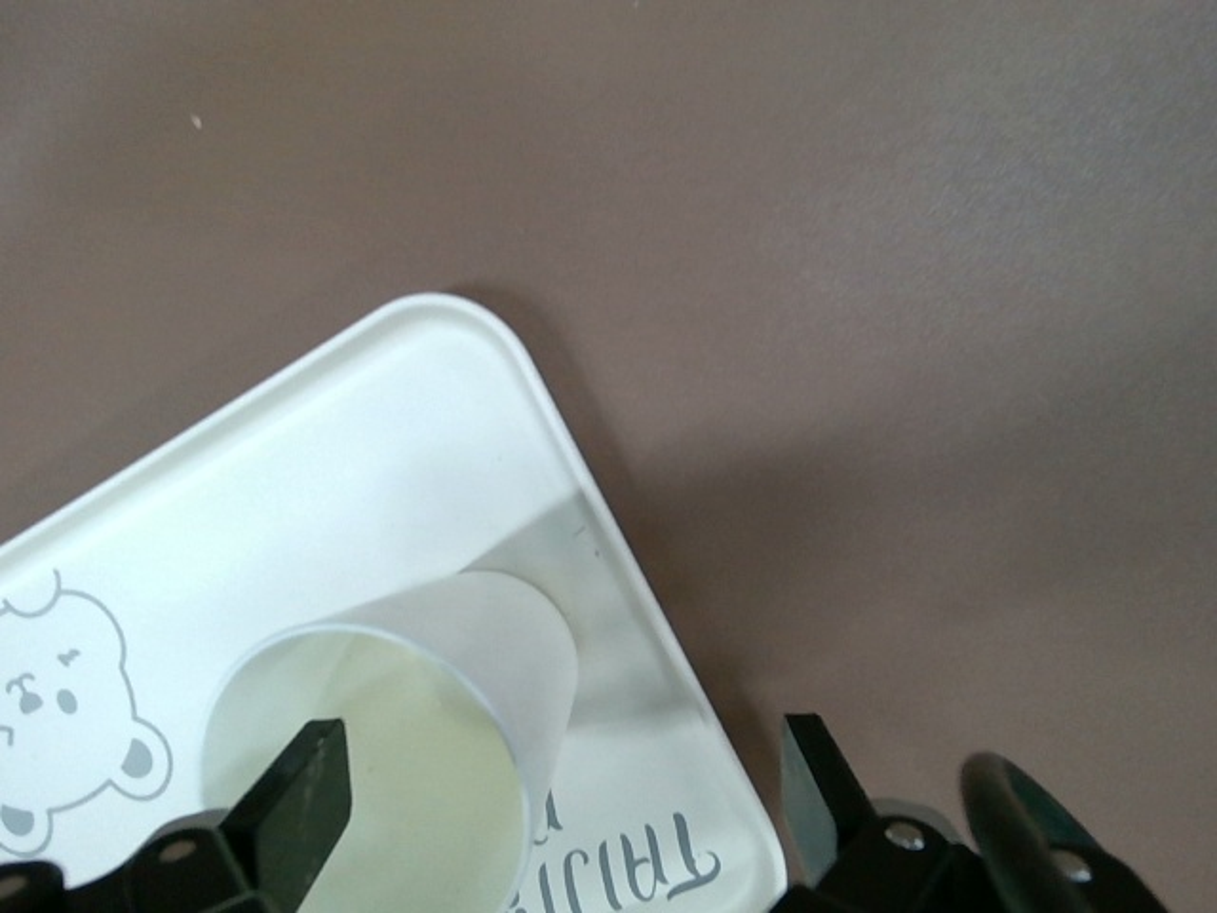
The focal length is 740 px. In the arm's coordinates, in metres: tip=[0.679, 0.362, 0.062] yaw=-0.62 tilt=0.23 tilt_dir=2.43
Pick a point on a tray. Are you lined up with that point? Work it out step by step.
Tray: at (407, 457)
Spot straight below the gripper: (620, 638)
Gap right in the picture ≈ -0.067 m
Gap up in the picture ≈ 0.054 m
Picture right, in the arm's axes = (cos(yaw), sin(yaw)) = (cos(-0.62), sin(-0.62)) = (0.814, -0.581)
Picture up, in the arm's axes = (-sin(yaw), cos(yaw)) = (0.581, 0.814)
Move = gap right · picture right + gap up · picture up = -0.067 · (0.814, -0.581) + 0.054 · (0.581, 0.814) = (-0.023, 0.083) m
New position = tip + move = (0.679, 0.362) + (-0.023, 0.083) = (0.656, 0.445) m
Distance to move = √((-0.023)² + 0.083²) = 0.086 m
Lined up (within 0.02 m)? 0.086 ≥ 0.02, so no
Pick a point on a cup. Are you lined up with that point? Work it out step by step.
Cup: at (438, 832)
Spot straight below the gripper: (620, 638)
Gap right in the picture ≈ -0.037 m
Gap up in the picture ≈ -0.035 m
Picture right, in the arm's axes = (cos(yaw), sin(yaw)) = (cos(-0.62), sin(-0.62)) = (0.814, -0.581)
Picture up, in the arm's axes = (-sin(yaw), cos(yaw)) = (0.581, 0.814)
Move = gap right · picture right + gap up · picture up = -0.037 · (0.814, -0.581) + (-0.035) · (0.581, 0.814) = (-0.050, -0.007) m
New position = tip + move = (0.679, 0.362) + (-0.050, -0.007) = (0.629, 0.355) m
Distance to move = √((-0.050)² + (-0.007)²) = 0.050 m
Lined up (within 0.02 m)? 0.050 ≥ 0.02, so no
